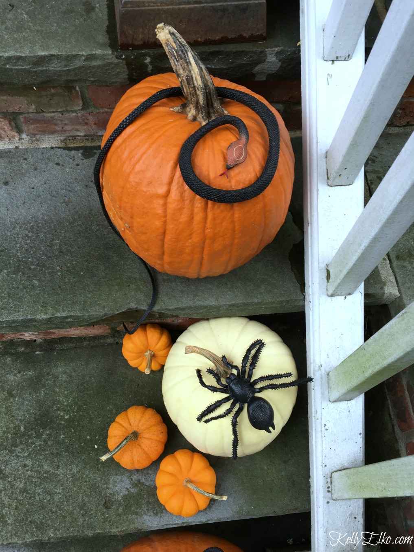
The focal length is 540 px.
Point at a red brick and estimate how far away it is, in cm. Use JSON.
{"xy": [66, 123], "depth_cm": 106.0}
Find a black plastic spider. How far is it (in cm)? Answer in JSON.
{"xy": [245, 392], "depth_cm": 91.5}
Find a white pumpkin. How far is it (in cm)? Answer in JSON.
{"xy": [201, 397], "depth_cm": 96.7}
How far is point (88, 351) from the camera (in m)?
1.182
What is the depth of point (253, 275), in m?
1.022
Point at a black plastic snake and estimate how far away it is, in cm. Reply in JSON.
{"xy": [187, 162], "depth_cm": 75.7}
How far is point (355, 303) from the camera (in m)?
0.936
